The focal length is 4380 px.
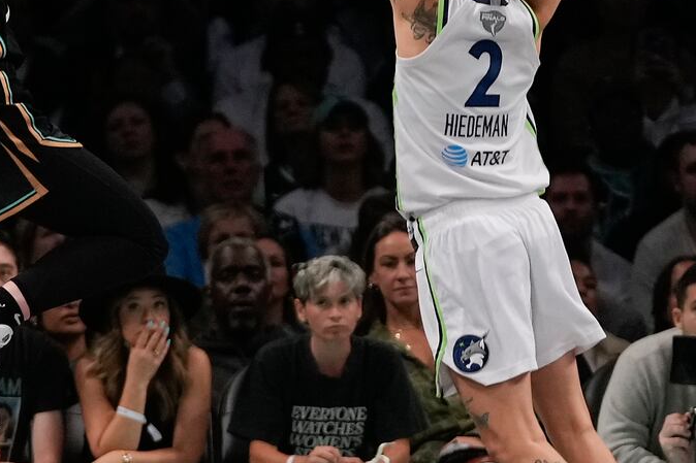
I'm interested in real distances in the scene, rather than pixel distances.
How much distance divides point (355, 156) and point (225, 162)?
65 centimetres

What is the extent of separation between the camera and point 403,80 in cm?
1326

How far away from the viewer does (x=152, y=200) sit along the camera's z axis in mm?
21309

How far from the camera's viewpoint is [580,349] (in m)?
13.2

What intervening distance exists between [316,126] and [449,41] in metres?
8.42

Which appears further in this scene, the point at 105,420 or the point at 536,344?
the point at 105,420

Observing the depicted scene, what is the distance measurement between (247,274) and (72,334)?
31.6 inches

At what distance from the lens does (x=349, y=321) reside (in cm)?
1755

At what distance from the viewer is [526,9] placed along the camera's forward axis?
13289 mm

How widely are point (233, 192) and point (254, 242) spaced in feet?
5.05

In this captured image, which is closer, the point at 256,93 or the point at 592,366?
the point at 592,366

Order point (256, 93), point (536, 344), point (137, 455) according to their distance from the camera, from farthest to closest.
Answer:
point (256, 93), point (137, 455), point (536, 344)

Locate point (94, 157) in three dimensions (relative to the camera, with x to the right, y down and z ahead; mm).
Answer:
(-724, -212, 12494)

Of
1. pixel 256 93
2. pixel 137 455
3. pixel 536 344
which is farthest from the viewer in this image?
pixel 256 93

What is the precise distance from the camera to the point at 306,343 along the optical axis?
17.8 metres

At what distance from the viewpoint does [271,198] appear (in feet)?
71.2

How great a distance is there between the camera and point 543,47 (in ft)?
76.8

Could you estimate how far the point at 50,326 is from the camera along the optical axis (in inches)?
749

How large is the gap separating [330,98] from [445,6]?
9.02 meters

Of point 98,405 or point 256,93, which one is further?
point 256,93

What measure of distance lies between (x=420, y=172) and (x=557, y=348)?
0.68 m

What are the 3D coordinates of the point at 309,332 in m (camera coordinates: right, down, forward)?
(-0.16, 0.42, 18.06)

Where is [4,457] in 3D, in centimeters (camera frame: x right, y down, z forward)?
(-140, 92, 1783)
